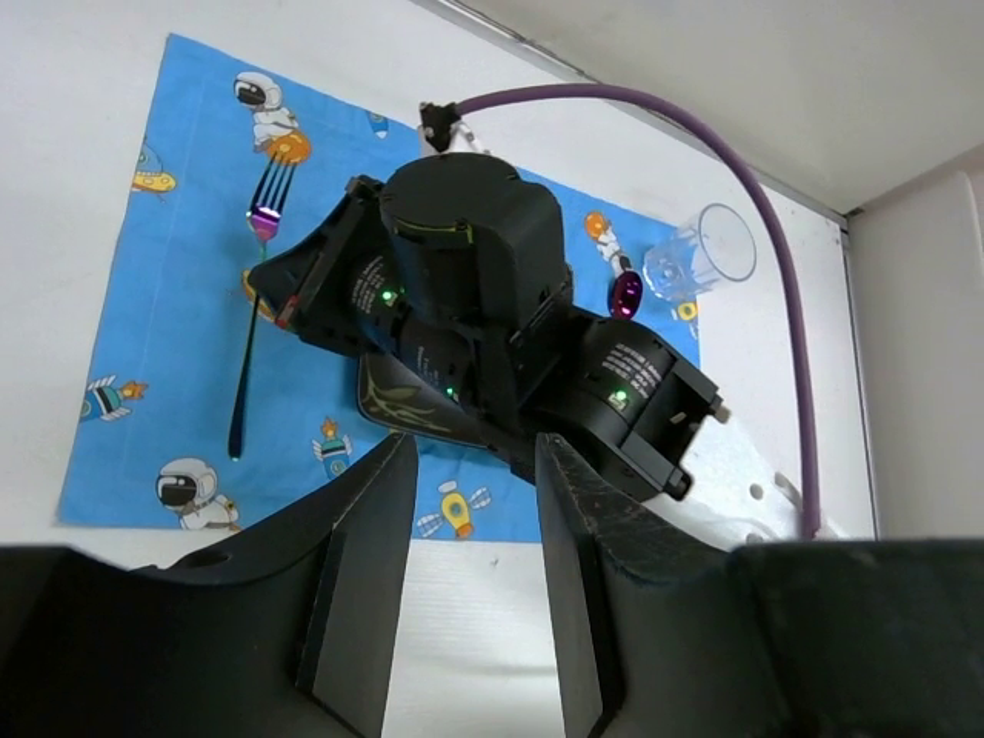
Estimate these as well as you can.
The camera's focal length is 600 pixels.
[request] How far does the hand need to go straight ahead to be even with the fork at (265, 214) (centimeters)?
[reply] Around 29.7 cm.
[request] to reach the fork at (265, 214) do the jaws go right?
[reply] No.
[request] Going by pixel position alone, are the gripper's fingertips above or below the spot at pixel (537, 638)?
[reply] Above.
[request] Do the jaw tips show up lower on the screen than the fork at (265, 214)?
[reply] Yes.
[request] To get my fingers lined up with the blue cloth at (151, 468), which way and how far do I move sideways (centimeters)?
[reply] Left 21.5 cm.
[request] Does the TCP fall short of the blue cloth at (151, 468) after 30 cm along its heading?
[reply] No.
